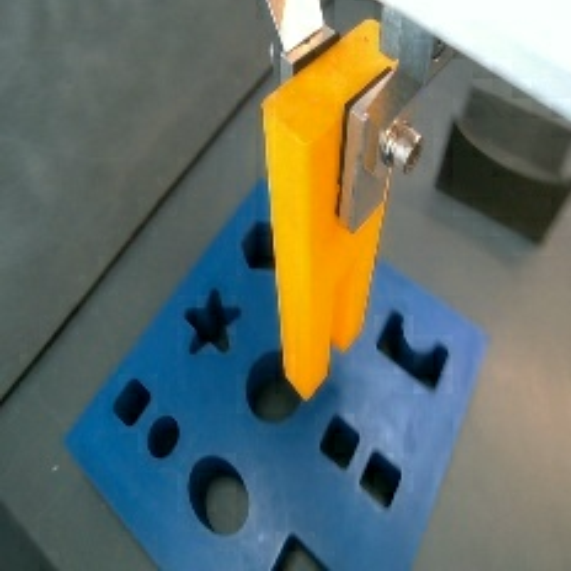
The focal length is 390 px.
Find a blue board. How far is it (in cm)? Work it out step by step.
Location: (350, 478)
Endpoints: (149, 330), (427, 521)
Size in the image = sqrt((427 - 149)^2 + (521 - 330)^2) = 337 px
Physical size ≈ 22.7 cm
Depth = focal length * physical size / size in the image = 390 * 22.7 / 337 = 26.3 cm
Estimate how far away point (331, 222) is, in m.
0.14
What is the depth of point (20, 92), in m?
0.34
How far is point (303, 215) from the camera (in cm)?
13.2
